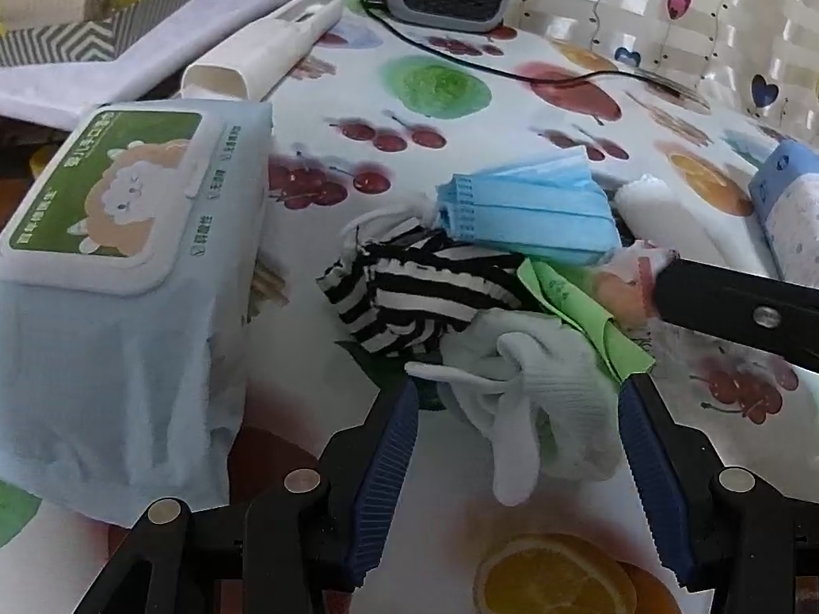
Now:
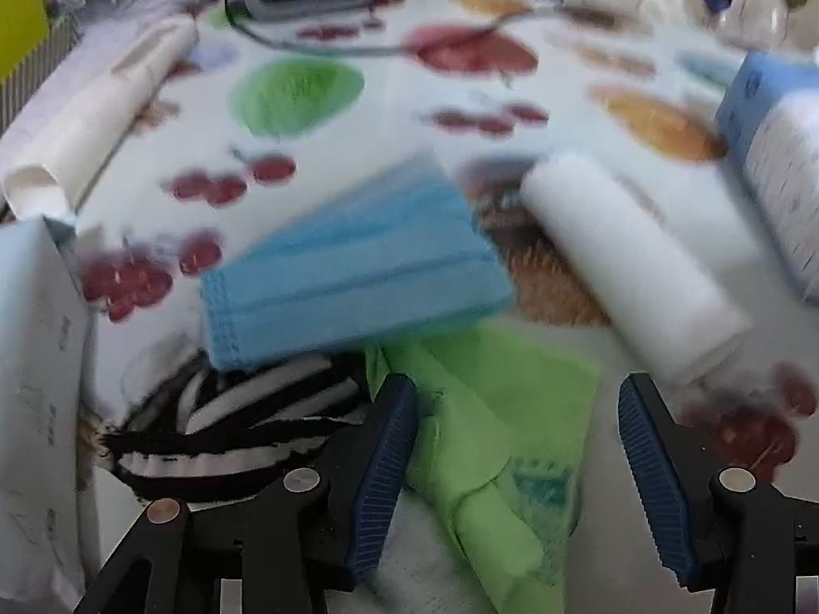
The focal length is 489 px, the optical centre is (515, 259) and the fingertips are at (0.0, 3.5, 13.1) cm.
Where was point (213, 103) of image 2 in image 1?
[365, 73]
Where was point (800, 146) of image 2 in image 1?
[810, 208]
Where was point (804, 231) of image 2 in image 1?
[802, 267]
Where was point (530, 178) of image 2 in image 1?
[626, 189]
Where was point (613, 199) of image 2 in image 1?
[685, 216]
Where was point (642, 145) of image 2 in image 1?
[695, 191]
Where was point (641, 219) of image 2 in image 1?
[702, 236]
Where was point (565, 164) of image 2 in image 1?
[651, 184]
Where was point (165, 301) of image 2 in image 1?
[340, 205]
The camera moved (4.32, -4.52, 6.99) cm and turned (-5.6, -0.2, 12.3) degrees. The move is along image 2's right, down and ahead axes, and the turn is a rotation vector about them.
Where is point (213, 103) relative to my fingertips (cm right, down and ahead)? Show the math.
In image 1: (365, 73)
Lens distortion: too large to triangulate
Estimated depth ≈ 23.8 cm
Right of the camera ≈ -17.8 cm
Down from the camera ≈ -9.2 cm
Offset = (right, down, depth) - fingertips = (-17.8, -9.2, 23.8) - (0.0, 3.5, 13.1) = (-17.8, -12.7, 10.7) cm
Between the fingers? no
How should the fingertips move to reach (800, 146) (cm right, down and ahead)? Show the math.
In image 1: (810, 208)
Lens distortion: too large to triangulate
Estimated depth ≈ 19.2 cm
Right of the camera ≈ 13.0 cm
Down from the camera ≈ -5.2 cm
Offset = (right, down, depth) - fingertips = (13.0, -5.2, 19.2) - (0.0, 3.5, 13.1) = (13.0, -8.7, 6.1) cm
Between the fingers? no
